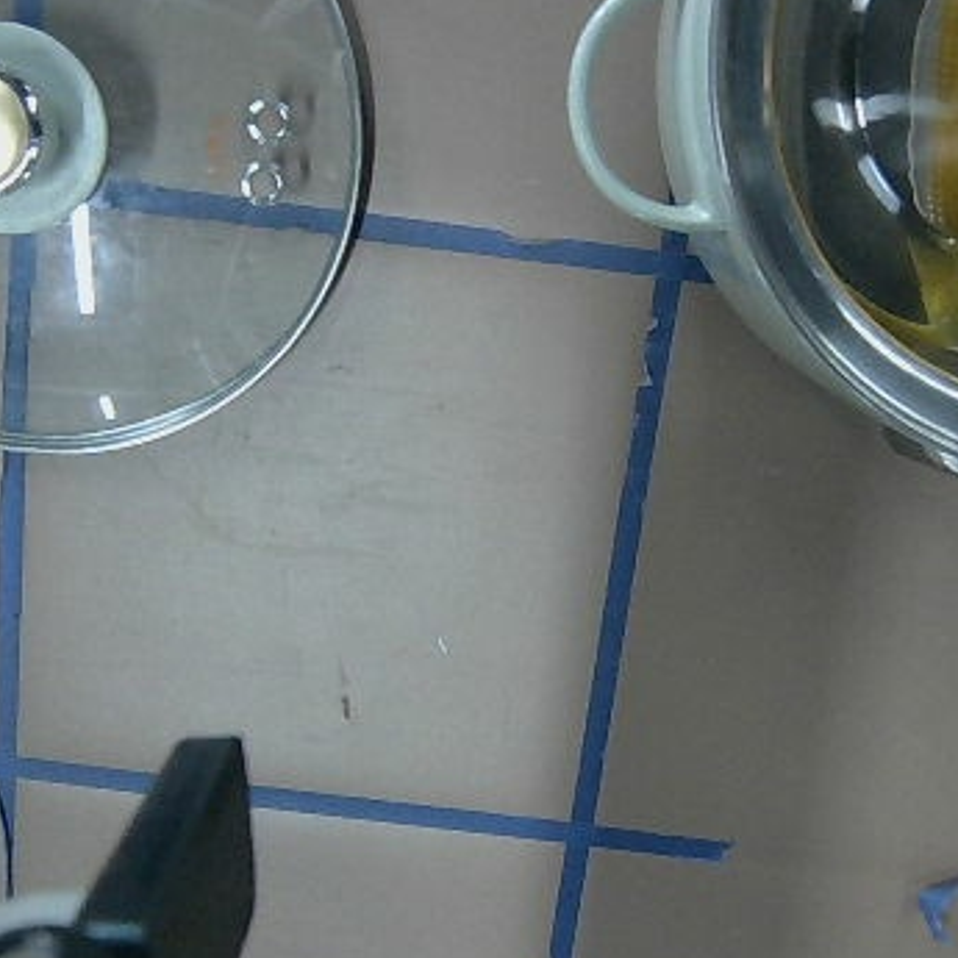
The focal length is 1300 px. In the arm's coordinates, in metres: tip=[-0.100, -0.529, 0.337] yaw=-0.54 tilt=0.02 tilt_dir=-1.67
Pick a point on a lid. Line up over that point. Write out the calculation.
Lid: pixel (159, 265)
Where the gripper would land: (586, 360)
Error right in the image ≈ -0.158 m
Error up in the image ≈ 0.040 m
Image right, in the arm's axes = (cos(yaw), sin(yaw)) = (cos(-0.54), sin(-0.54)) = (0.858, -0.514)
Image up, in the arm's axes = (-sin(yaw), cos(yaw)) = (0.514, 0.858)
Move = error right × image right + error up × image up = -0.158 × (0.858, -0.514) + 0.040 × (0.514, 0.858) = (-0.115, 0.116) m
Goal = tip + move = (-0.100, -0.529) + (-0.115, 0.116) = (-0.215, -0.413) m
Length of the move = √((-0.115)² + 0.116²) = 0.163 m
Lined up already (within 0.02 m)? 0.163 ≥ 0.02, so no
